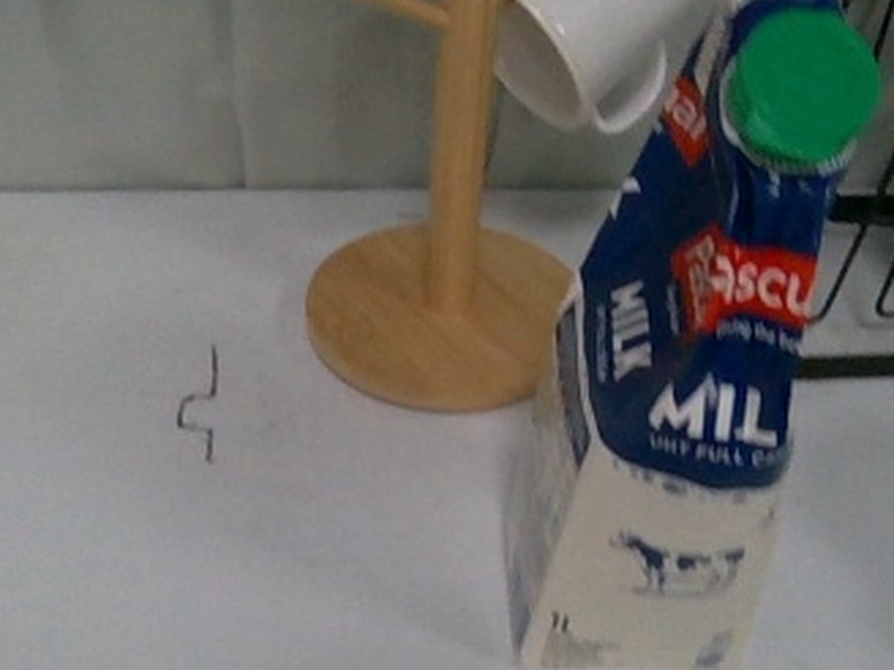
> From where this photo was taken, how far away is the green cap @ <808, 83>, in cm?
21.9
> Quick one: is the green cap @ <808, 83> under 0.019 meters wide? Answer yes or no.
No
